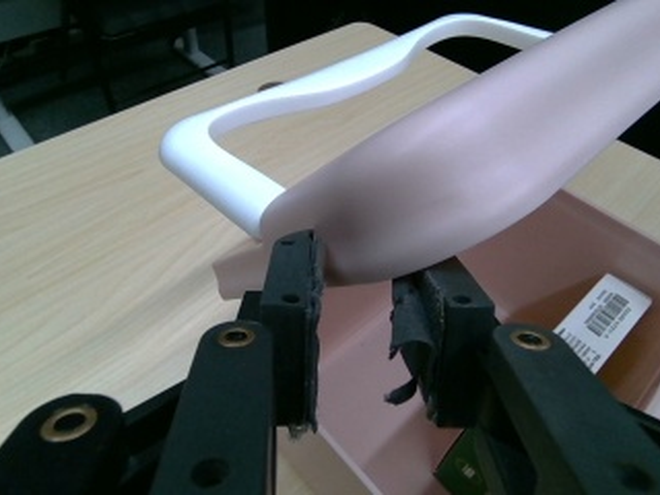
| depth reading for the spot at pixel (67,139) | 49 centimetres |
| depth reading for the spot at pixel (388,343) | 35 centimetres |
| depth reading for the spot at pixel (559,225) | 29 centimetres |
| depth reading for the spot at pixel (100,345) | 33 centimetres |
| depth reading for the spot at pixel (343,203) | 9 centimetres |
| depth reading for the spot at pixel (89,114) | 154 centimetres |
